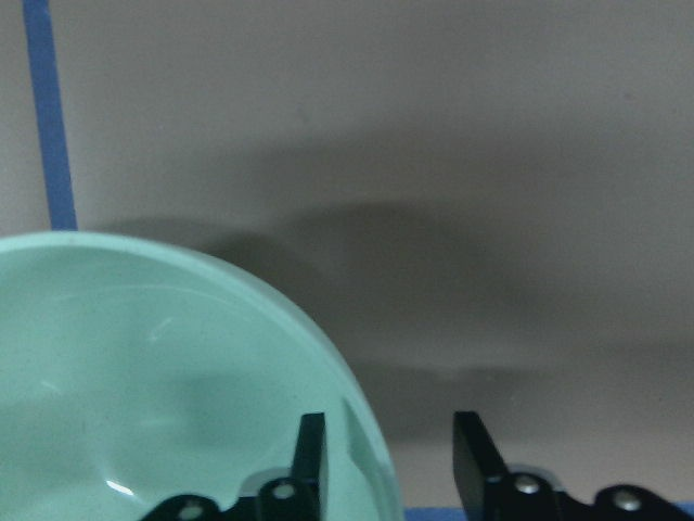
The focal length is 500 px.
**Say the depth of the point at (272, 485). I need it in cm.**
Approximately 11.3 cm.

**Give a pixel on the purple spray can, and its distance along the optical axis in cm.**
I can't see the purple spray can here.

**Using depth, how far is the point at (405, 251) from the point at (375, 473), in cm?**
approx 7.6 cm

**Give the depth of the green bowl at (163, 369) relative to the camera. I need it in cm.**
The green bowl at (163, 369) sits about 17.6 cm away.

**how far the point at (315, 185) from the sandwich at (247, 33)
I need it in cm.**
I can't spot any sandwich.

